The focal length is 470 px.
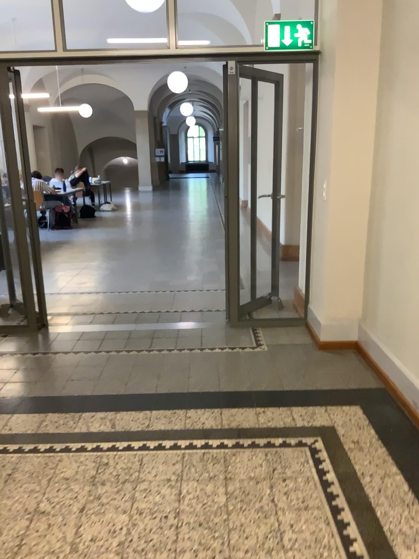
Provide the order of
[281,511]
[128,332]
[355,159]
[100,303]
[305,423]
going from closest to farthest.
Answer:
[281,511]
[305,423]
[355,159]
[128,332]
[100,303]

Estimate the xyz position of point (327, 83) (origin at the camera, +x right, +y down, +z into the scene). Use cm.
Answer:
(81, -130, 320)

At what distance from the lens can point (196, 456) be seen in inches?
90.4

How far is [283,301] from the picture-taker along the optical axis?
4500 mm

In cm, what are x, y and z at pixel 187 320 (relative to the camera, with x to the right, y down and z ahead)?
(-18, 42, 411)

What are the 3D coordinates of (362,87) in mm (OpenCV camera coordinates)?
(1017, -1230, 3090)

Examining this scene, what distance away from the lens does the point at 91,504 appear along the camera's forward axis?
199 centimetres

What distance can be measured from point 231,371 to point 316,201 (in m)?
1.47

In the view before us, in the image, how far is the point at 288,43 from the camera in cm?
345

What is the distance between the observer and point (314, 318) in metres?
3.74

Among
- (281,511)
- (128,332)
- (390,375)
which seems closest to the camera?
(281,511)

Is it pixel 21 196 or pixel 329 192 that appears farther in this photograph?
pixel 21 196

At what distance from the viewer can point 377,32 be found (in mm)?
2986

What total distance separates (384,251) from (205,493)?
189 cm

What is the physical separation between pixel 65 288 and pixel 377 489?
3761 mm

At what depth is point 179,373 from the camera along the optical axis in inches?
124

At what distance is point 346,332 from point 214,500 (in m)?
1.90

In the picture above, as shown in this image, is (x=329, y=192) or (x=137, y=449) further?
(x=329, y=192)

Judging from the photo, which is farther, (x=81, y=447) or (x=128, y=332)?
(x=128, y=332)

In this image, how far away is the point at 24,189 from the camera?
3.90 m

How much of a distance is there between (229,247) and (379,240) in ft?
4.00

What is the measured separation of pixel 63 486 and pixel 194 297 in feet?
9.12

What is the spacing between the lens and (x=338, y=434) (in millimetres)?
2441
